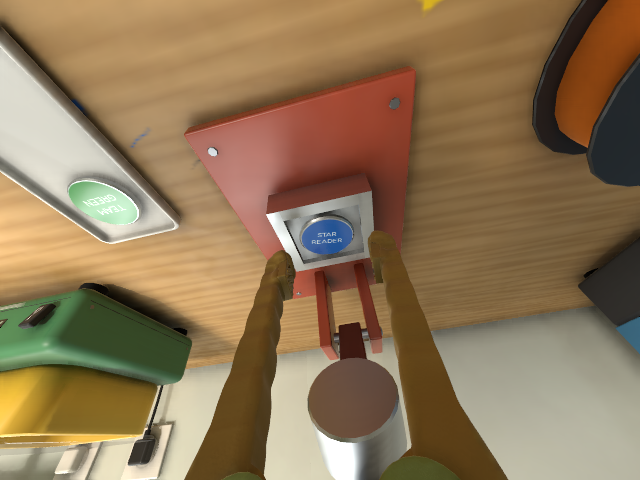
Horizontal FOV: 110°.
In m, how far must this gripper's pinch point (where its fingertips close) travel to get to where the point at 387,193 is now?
0.076

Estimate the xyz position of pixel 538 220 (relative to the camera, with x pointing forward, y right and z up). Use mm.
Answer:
(256, 249, 22)

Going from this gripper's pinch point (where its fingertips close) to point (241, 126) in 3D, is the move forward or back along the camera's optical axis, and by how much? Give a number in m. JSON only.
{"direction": "back", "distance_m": 0.028}

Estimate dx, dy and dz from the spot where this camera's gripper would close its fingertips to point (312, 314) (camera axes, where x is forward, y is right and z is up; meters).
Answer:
(0.219, -0.021, -0.117)

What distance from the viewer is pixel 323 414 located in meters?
0.119

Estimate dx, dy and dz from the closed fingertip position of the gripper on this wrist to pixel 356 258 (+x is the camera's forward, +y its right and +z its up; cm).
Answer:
(4.8, 2.8, -0.5)

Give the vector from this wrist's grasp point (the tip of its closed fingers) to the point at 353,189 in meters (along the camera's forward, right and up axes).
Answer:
(-0.006, 0.017, 0.050)

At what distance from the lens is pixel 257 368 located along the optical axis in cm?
7.7

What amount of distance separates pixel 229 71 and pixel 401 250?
0.783 ft

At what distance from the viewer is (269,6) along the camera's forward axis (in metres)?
0.115

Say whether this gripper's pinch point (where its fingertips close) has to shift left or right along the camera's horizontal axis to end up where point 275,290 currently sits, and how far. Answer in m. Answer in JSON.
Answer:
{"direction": "left", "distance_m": 0.033}

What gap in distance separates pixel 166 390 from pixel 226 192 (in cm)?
63.0

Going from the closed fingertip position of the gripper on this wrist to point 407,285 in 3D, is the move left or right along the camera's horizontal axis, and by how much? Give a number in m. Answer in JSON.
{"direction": "right", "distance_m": 0.031}

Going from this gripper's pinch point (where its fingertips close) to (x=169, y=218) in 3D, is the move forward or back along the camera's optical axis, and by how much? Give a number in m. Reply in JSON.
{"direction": "forward", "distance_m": 0.034}

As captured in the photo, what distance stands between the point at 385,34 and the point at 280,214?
125 millimetres

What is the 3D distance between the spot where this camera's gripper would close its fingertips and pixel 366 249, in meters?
0.052

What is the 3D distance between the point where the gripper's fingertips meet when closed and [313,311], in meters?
0.238

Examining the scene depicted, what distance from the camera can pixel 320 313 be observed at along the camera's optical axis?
0.776 feet

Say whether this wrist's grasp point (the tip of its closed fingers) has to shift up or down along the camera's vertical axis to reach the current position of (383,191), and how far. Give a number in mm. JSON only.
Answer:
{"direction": "up", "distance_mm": 55}

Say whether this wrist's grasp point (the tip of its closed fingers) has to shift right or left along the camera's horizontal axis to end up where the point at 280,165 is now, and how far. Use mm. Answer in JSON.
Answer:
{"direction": "left", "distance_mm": 37}
